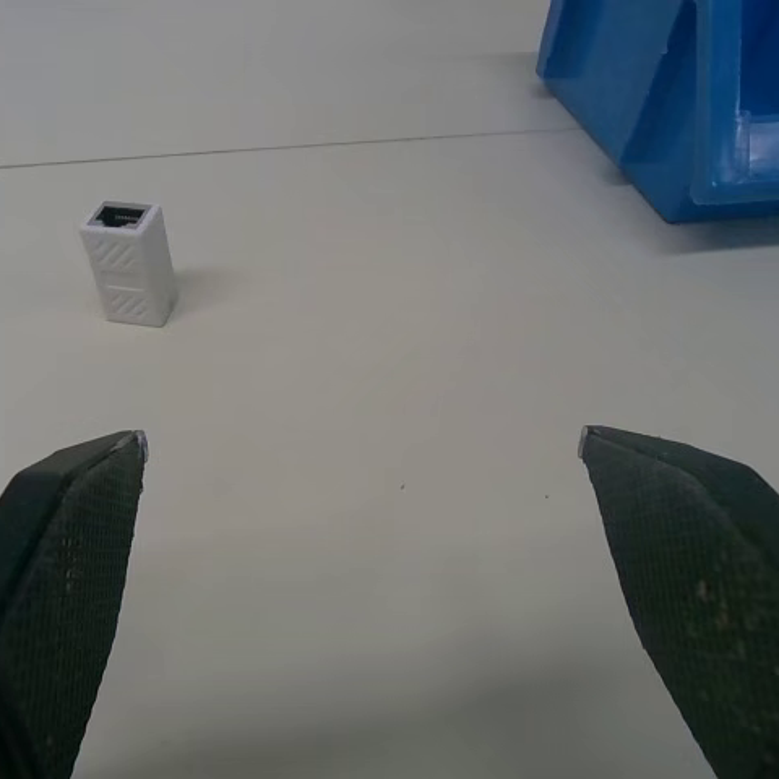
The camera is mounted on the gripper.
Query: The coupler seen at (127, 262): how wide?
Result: Probably around 27 millimeters.
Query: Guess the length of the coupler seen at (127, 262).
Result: 43 millimeters end to end.
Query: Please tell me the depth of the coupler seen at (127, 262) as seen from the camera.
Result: I'd say 210 millimeters.
